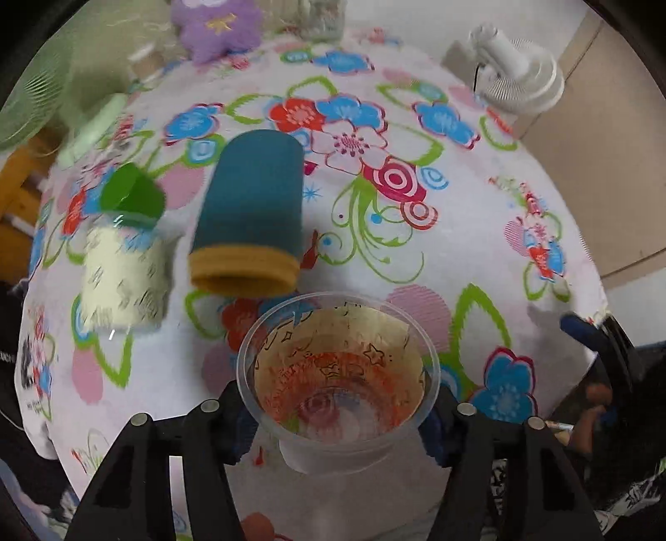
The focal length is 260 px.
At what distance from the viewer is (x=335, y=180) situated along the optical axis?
0.193 meters

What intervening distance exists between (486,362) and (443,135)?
0.224 metres

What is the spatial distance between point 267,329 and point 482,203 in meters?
0.214

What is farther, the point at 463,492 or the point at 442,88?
the point at 442,88

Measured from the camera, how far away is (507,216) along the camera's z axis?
19.9 cm

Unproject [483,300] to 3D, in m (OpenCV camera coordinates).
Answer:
(0.116, 0.008, 0.177)

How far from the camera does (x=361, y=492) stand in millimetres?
139

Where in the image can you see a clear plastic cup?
(338, 375)

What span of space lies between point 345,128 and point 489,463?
0.260 meters

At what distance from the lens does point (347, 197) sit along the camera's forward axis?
19.0 centimetres

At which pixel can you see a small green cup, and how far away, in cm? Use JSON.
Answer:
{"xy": [133, 198], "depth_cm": 14.1}

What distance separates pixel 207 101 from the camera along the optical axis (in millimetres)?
219

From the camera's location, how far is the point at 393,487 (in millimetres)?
140

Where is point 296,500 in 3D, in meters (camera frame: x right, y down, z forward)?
(-0.028, 0.148, 0.135)

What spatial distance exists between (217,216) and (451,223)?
17.3cm

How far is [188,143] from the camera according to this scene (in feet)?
0.656

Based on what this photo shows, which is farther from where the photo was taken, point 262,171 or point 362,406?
point 362,406

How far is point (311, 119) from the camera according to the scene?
0.212m

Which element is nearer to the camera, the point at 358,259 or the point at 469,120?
the point at 358,259

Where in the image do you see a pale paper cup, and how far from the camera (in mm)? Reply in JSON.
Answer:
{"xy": [125, 283], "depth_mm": 113}
